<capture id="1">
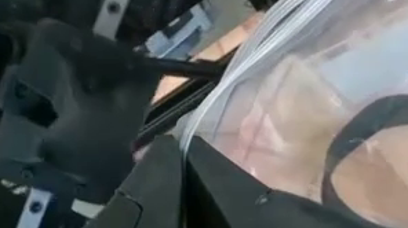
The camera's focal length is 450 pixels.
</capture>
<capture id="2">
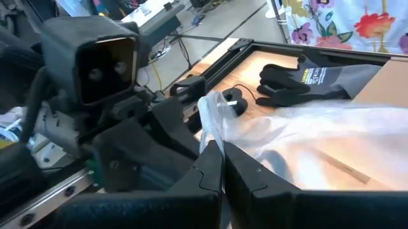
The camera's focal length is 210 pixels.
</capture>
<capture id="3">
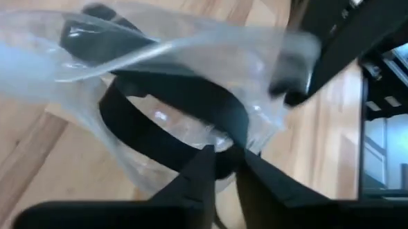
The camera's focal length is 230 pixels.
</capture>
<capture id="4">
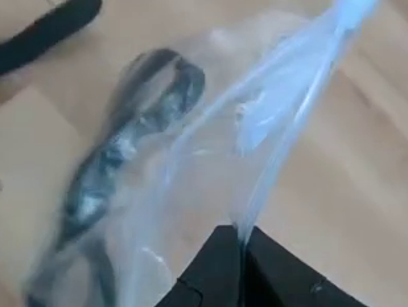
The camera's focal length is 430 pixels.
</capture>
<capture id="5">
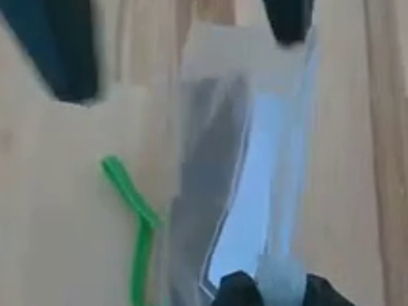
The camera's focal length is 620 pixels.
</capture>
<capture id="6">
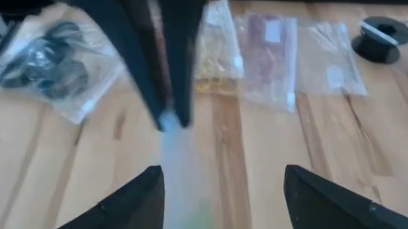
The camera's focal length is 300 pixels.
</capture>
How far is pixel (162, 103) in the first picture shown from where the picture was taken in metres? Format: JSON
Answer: {"value_m": 0.746}
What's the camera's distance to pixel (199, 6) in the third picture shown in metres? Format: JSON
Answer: {"value_m": 0.270}
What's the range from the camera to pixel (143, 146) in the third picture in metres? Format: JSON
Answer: {"value_m": 0.111}
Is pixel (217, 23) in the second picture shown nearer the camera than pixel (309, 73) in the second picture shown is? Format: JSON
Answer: {"value": false}
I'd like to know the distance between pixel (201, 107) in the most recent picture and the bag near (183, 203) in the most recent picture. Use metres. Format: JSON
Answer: {"value_m": 0.125}
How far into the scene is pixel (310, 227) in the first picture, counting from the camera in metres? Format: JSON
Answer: {"value_m": 0.068}
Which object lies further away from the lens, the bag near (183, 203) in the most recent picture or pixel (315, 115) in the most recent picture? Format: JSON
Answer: {"value": "pixel (315, 115) in the most recent picture"}
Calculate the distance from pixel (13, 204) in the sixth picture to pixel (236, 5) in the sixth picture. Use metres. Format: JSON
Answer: {"value_m": 0.428}
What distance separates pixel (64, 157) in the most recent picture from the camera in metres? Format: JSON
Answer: {"value_m": 0.314}
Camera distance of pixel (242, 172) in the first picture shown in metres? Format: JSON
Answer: {"value_m": 0.087}
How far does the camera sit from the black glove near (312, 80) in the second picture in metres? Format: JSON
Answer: {"value_m": 0.386}
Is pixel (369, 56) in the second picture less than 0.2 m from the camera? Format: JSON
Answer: {"value": false}
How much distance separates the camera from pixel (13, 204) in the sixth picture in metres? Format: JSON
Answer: {"value_m": 0.279}
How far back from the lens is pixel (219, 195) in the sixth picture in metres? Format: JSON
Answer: {"value_m": 0.293}
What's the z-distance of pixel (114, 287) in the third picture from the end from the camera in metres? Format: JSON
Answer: {"value_m": 0.203}
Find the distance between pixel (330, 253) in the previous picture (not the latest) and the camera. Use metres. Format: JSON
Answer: {"value_m": 0.282}
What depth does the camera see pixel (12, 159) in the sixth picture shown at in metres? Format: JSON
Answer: {"value_m": 0.309}
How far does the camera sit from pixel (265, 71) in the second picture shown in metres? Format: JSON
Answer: {"value_m": 0.457}
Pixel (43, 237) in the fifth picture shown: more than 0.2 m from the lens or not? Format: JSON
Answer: {"value": true}
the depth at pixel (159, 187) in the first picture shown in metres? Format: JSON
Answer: {"value_m": 0.077}
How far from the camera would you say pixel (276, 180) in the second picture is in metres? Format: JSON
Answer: {"value_m": 0.066}
